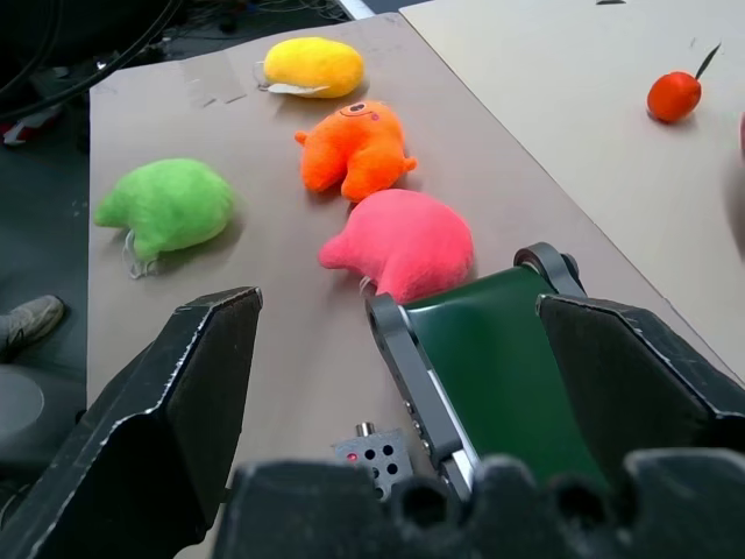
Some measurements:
the green plush located at (175, 203)_width = 9.4 cm
the orange fish plush located at (355, 146) to the green plush located at (175, 203) straight line = 14.9 cm
lens-to-green plush located at (175, 203) distance = 33.5 cm
camera range to the toy located at (402, 239) = 30.5 cm
depth reading for the orange fish plush located at (355, 146) = 38.1 cm
